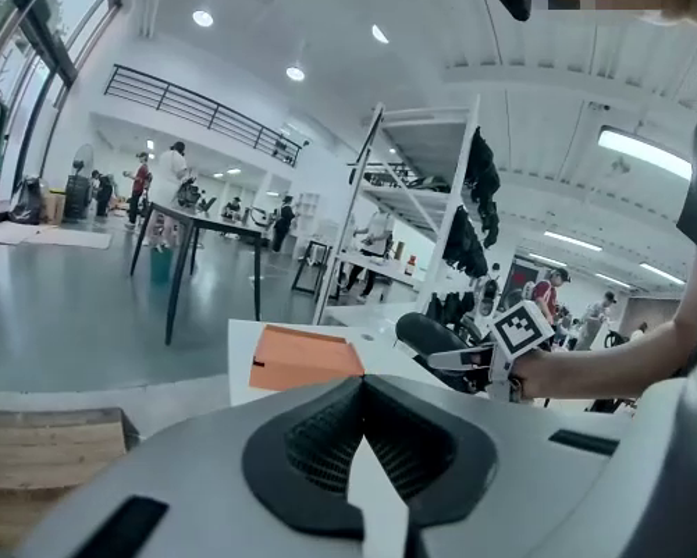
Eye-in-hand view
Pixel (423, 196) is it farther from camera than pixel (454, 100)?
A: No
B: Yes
A
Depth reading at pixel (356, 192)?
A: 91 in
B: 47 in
B
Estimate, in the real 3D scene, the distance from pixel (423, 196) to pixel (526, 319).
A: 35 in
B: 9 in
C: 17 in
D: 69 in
A
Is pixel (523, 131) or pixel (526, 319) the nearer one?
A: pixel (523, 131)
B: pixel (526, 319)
B
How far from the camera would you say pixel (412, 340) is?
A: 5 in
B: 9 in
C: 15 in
C
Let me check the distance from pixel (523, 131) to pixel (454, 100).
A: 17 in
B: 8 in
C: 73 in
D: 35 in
D
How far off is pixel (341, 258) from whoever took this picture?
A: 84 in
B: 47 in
B
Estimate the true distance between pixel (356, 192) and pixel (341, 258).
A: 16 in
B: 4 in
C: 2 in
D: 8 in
A
